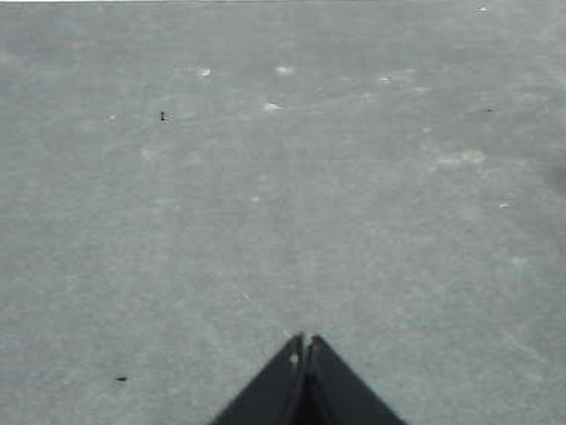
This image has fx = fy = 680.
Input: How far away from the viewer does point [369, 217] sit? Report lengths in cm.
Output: 37.0 cm.
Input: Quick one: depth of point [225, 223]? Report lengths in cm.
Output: 36.4 cm.
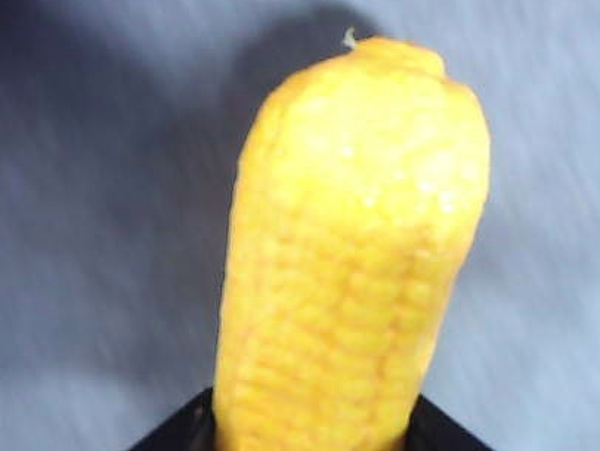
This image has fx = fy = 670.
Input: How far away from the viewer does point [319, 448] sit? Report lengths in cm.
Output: 10.2 cm.
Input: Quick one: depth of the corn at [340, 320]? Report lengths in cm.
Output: 9.6 cm.
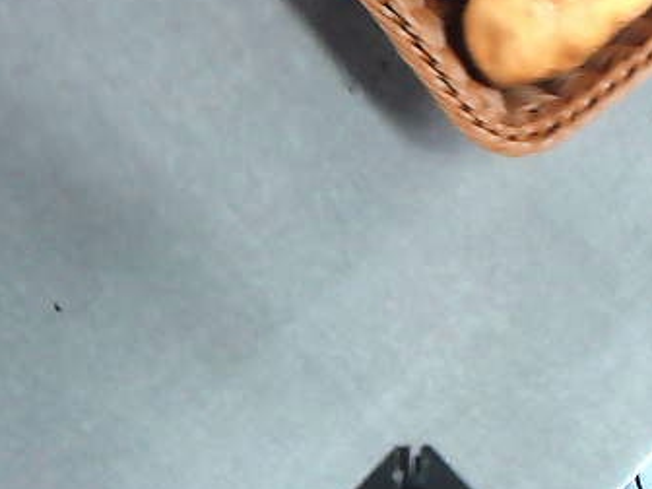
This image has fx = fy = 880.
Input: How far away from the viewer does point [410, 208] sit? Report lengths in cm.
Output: 47.3 cm.
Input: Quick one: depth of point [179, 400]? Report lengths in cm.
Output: 42.7 cm.
